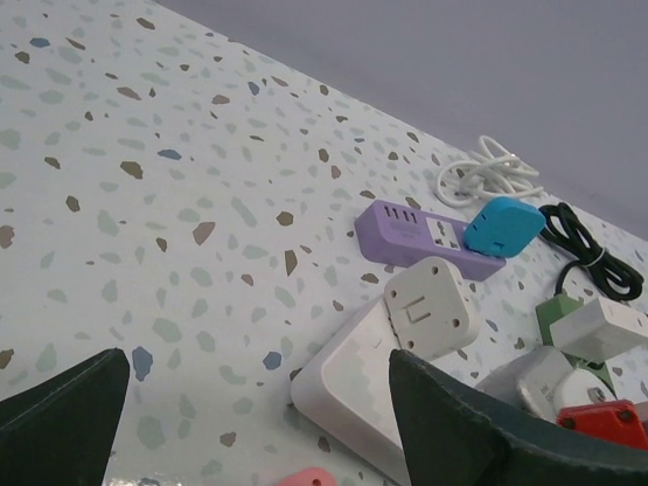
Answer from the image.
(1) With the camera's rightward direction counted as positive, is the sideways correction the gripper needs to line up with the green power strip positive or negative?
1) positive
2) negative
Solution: 1
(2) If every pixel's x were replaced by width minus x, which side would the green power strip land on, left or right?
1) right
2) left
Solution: 2
